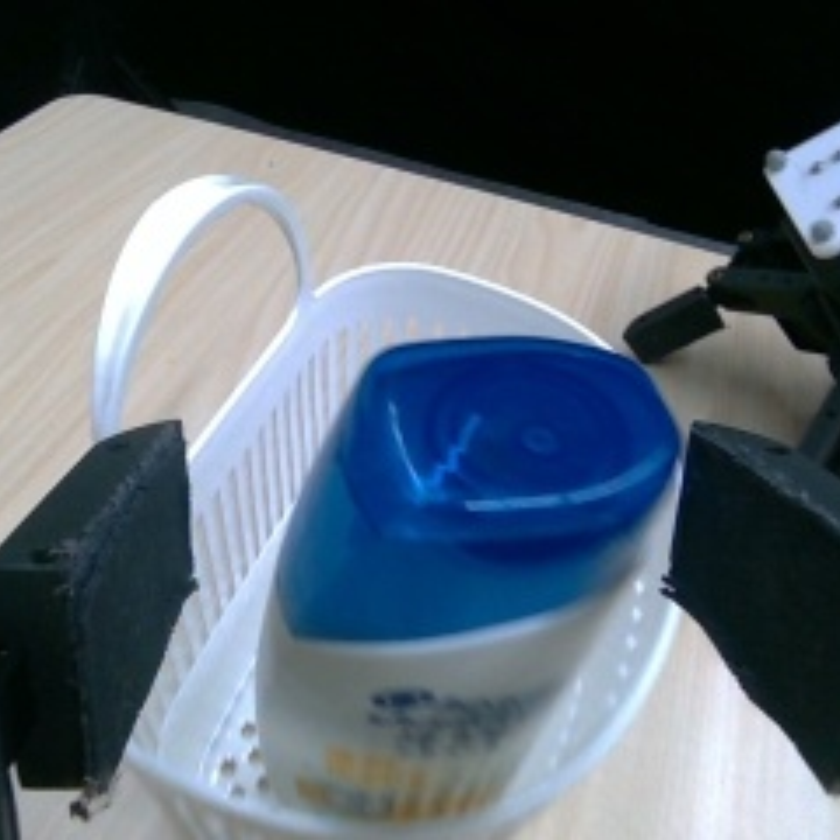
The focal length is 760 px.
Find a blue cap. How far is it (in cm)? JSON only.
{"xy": [488, 481], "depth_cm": 9.4}
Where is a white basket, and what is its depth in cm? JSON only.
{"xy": [390, 306], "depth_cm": 23.3}
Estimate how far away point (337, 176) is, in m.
0.453
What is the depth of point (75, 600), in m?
0.067
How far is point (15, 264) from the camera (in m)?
0.379
